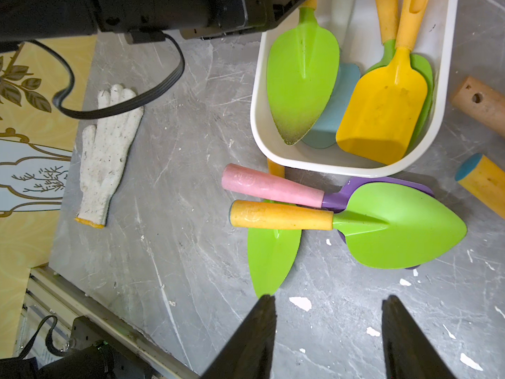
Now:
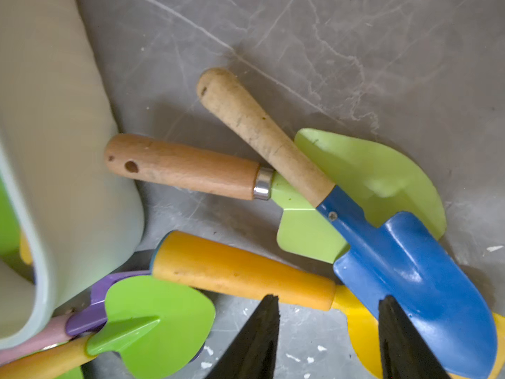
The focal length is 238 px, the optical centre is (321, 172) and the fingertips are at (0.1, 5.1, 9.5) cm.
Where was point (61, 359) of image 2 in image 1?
[316, 216]
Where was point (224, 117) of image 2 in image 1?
out of view
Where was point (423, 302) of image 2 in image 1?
out of view
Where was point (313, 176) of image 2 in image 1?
out of view
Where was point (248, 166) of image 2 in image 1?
out of view
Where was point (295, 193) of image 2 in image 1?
out of view
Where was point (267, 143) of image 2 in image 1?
out of view
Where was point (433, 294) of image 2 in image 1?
out of view
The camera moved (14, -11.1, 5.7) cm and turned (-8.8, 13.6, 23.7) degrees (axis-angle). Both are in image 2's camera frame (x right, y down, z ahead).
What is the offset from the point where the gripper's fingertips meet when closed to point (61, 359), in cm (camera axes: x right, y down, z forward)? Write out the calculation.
Same point in image 1: (316, 216)
Lens distortion: small
With the camera's turn undone = (316, 216) rotated by (8.8, -13.6, -23.7) degrees = (271, 190)
Disparity in x = 271 - 61 = 210 px
Pixels from centre = 271 - 321 = -50 px
Depth = (focal length · move right - pixels from centre · move ahead) / disparity = (238 · 14 - (-50) · 5.7) / 210 = (3332 - (-285)) / 210 = 3617 / 210 = 17.2 cm
Right of the camera ≈ -18.9 cm
Down from the camera ≈ 12.6 cm
From the fingertips = (right, down, depth) - fingertips = (-18.9, 12.6, 17.2) - (0.1, 5.1, 9.5) = (-19.0, 7.5, 7.7) cm
Between the fingers? no
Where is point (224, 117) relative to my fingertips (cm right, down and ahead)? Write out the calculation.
Same point in image 1: out of view, so can't triangulate
Depth ≈ 12.8 cm
Right of the camera ≈ -5.2 cm
Down from the camera ≈ -2.8 cm
From the fingertips = (right, down, depth) - fingertips = (-5.2, -2.8, 12.8) - (0.1, 5.1, 9.5) = (-5.3, -7.9, 3.3) cm
Between the fingers? no
